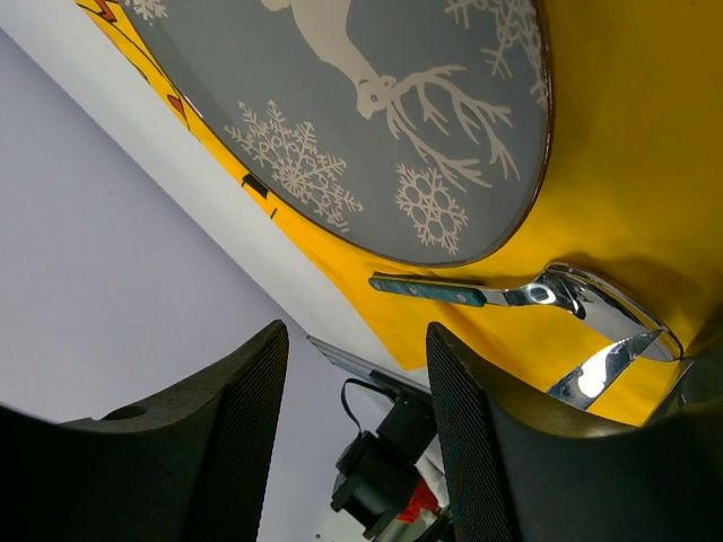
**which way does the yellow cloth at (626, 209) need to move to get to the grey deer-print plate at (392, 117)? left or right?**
left

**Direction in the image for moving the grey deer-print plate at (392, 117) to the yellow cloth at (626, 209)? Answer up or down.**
down

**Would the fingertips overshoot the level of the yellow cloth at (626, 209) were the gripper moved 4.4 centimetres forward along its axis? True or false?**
true

